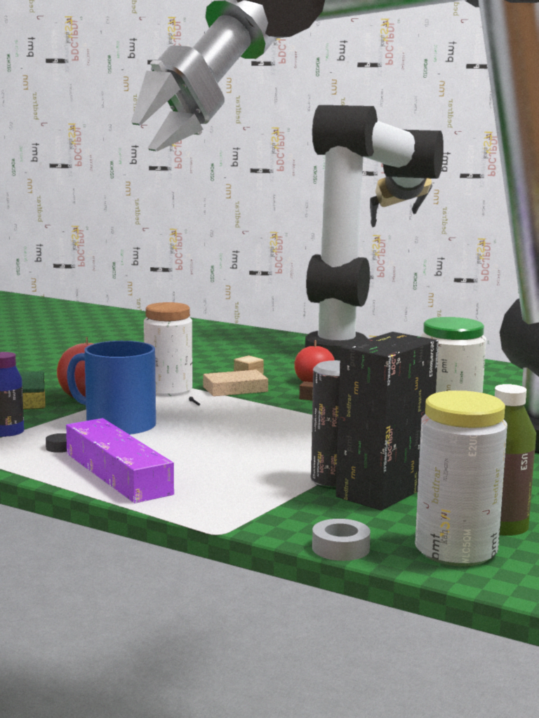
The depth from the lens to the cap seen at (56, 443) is 129 centimeters.
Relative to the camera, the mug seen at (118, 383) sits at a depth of 135 centimeters.
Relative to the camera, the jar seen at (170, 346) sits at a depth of 151 centimeters.
